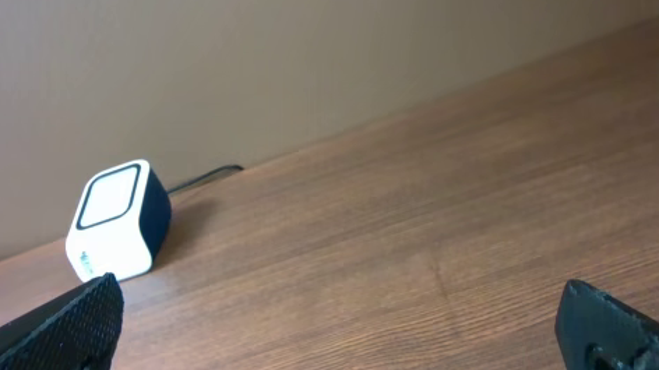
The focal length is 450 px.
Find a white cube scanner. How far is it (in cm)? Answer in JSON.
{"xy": [122, 219], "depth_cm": 47.9}
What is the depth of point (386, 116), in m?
0.635
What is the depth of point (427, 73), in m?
0.616
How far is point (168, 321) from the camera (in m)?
0.404
